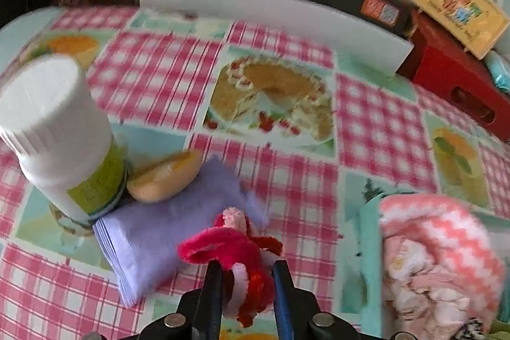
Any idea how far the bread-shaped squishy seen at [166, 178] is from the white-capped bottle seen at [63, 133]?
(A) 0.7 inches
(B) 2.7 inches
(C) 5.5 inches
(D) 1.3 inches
(B)
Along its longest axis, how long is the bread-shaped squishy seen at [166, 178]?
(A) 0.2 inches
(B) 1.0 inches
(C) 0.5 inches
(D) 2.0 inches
(D)
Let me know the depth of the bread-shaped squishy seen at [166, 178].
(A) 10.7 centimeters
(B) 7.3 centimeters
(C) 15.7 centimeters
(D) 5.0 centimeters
(C)
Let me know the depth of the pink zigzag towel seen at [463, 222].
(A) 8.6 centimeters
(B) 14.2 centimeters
(B)
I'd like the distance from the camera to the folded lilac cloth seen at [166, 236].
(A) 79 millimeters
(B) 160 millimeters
(B)
